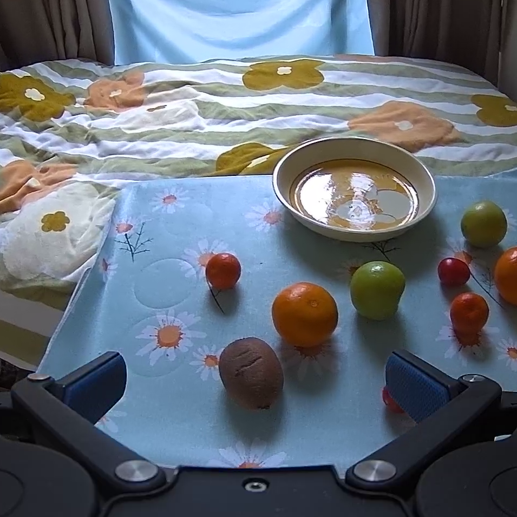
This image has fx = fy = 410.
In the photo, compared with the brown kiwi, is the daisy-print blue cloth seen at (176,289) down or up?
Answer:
up
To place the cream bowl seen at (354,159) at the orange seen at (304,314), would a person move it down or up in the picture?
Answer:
down
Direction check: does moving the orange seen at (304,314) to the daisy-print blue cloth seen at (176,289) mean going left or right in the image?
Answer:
left
